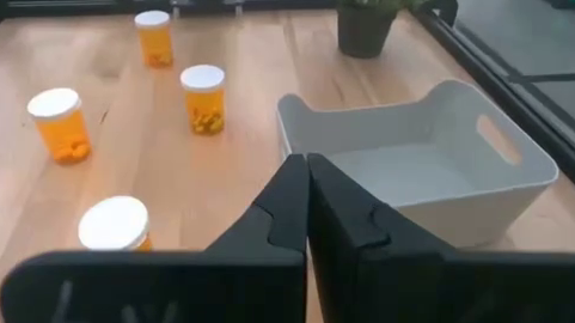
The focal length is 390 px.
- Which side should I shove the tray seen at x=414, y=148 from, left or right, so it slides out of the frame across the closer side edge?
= left
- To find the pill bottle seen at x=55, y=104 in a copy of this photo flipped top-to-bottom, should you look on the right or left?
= left
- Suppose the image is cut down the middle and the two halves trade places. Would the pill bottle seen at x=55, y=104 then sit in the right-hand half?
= yes
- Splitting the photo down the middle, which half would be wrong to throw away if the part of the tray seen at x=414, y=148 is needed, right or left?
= right
